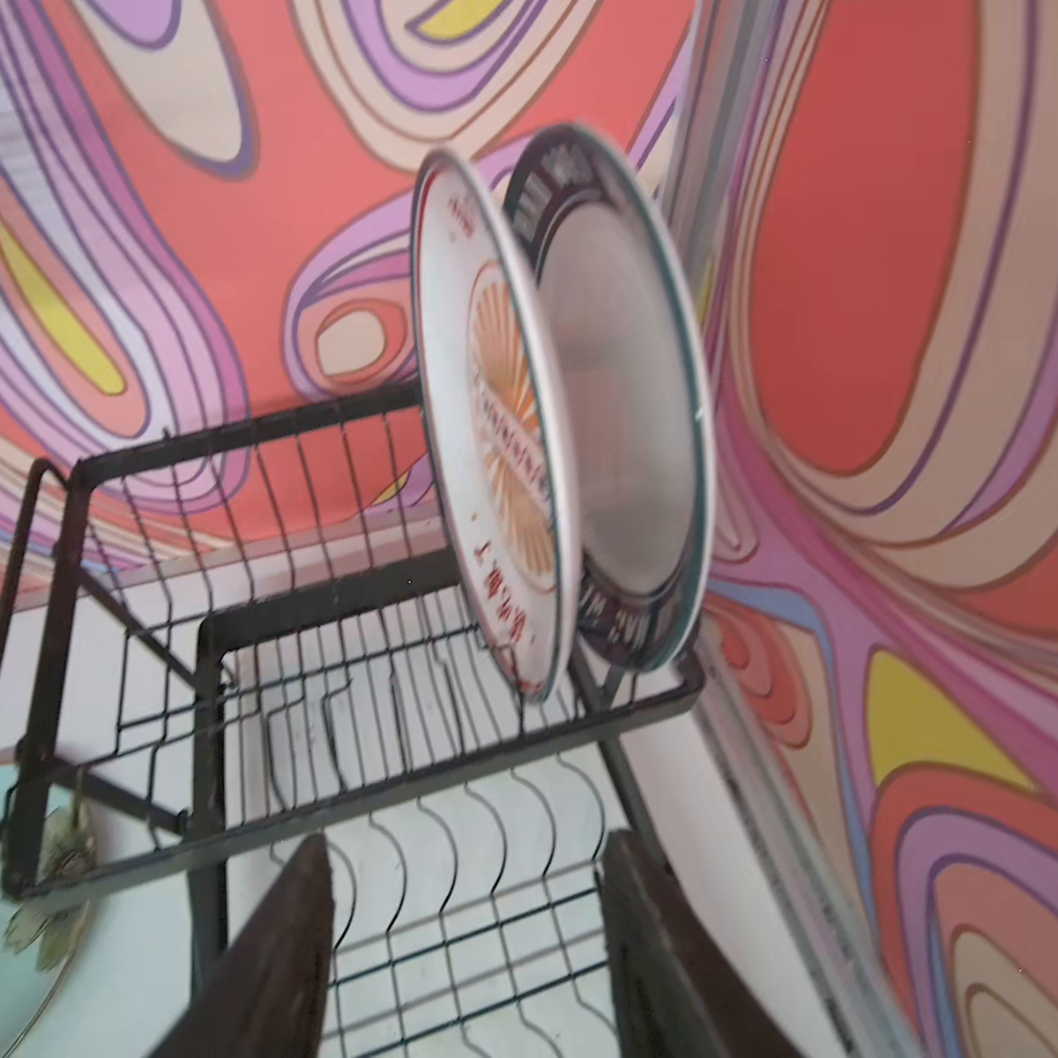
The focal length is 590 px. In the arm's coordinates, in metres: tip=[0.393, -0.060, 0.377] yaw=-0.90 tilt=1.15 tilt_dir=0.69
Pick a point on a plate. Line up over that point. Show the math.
Plate: at (577, 204)
Spot straight below the gripper: (493, 1006)
Gap right in the image ≈ 0.038 m
Gap up in the image ≈ 0.211 m
Image right, in the arm's axes = (cos(yaw), sin(yaw)) = (cos(-0.90), sin(-0.90)) = (0.622, -0.783)
Image up, in the arm's axes = (-sin(yaw), cos(yaw)) = (0.783, 0.622)
Move = gap right * image right + gap up * image up = 0.038 * (0.622, -0.783) + 0.211 * (0.783, 0.622) = (0.189, 0.101) m
Goal = tip + move = (0.393, -0.060) + (0.189, 0.101) = (0.582, 0.041) m
Length of the move = sqrt(0.189^2 + 0.101^2) = 0.214 m
Lined up to begin with (within 0.02 m)? 0.214 >= 0.02, so no
